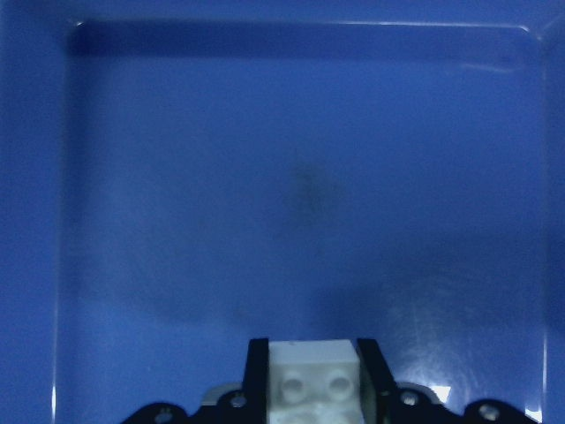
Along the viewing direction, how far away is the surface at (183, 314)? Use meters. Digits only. 0.184
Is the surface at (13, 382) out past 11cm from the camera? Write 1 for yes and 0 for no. 1
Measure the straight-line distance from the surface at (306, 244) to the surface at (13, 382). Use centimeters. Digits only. 13.3
